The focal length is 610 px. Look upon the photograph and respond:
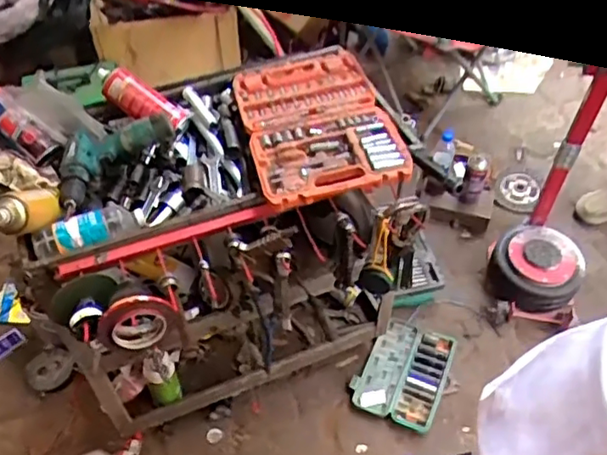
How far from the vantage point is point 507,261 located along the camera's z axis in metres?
1.716

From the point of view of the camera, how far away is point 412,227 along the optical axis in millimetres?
1046

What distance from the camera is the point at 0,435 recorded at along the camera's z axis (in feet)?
4.844

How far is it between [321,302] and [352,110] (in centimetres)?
65.6

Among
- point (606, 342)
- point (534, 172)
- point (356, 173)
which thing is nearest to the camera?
point (606, 342)

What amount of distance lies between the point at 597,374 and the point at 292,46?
6.461 feet

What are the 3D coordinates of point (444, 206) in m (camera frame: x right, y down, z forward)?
(0.411, -0.061, 1.776)

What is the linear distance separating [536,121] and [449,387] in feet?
3.150

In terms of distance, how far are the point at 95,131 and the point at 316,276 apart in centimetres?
50.9

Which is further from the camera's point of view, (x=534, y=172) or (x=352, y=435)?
(x=534, y=172)

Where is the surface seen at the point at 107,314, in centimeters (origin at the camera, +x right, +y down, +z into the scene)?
(-28.3, 12.6, 87.8)

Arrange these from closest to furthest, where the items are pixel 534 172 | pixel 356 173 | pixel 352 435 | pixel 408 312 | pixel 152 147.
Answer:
pixel 356 173 → pixel 152 147 → pixel 352 435 → pixel 408 312 → pixel 534 172

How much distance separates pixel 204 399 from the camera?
1403 mm

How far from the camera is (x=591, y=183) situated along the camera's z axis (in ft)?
6.525

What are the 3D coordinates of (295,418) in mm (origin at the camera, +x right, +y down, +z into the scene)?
(-19, 474, 1506)

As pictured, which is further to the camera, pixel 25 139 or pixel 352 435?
pixel 352 435

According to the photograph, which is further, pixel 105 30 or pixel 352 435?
pixel 105 30

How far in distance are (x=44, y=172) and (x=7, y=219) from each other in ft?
0.697

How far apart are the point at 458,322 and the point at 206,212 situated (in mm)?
949

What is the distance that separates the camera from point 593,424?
0.266 m

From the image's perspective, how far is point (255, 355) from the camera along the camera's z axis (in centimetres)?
133.5

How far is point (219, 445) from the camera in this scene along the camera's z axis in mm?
1484

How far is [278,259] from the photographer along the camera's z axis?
94.8 centimetres
